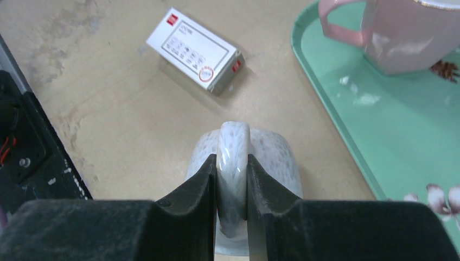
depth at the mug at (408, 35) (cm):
15.9
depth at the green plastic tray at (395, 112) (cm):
22.7
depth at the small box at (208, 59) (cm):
25.8
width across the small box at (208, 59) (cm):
5.4
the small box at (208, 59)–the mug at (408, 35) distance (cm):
17.8
